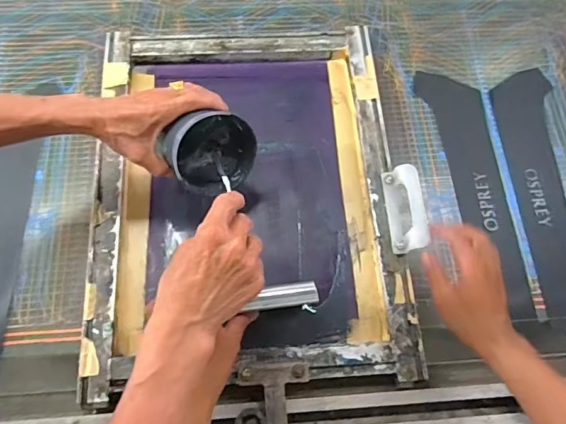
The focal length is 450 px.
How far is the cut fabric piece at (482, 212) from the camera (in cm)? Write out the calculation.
Edges: (440, 74), (533, 319)
True span ≈ 40.0 cm
Span in the image = sqrt((533 - 440)^2 + (319 - 74)^2) = 262 px
Depth = focal length * true span / span in the image = 450 * 40.0 / 262 = 68.7 cm
